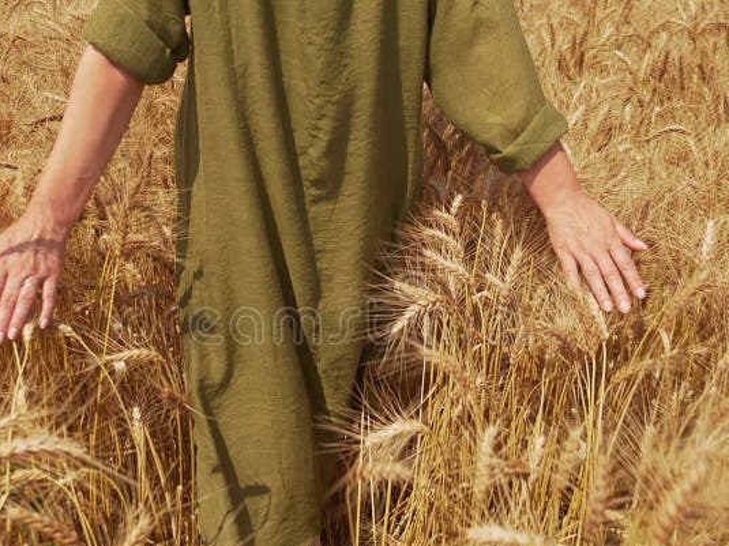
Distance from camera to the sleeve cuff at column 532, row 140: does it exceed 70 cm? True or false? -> true
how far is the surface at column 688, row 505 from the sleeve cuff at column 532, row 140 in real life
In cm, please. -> 54.5 cm
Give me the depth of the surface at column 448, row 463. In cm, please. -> 130.7 cm
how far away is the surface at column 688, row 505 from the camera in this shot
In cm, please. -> 90.0 cm
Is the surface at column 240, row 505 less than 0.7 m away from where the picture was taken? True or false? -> false
